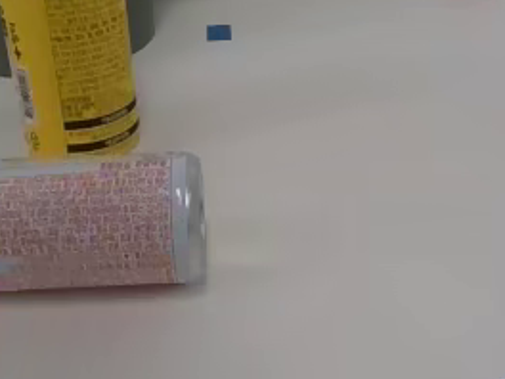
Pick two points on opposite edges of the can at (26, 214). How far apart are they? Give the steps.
Physical span ≈ 5.0 cm
Edge pixels: (24, 161), (29, 290)
Span in pixels = √((29 − 24)² + (290 − 161)²) = 129 px
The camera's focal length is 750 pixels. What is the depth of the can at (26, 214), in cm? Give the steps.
Distance from the camera = focal length × physical span ÷ span in pixels = 750 × 5.0 ÷ 129 = 29.1 cm
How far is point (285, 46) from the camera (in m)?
0.549
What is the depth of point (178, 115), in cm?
45.3
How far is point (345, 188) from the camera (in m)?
0.367
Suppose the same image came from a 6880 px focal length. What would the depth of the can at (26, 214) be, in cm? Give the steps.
Distance from the camera = focal length × physical span ÷ span in pixels = 6880 × 5.0 ÷ 129 = 266.7 cm
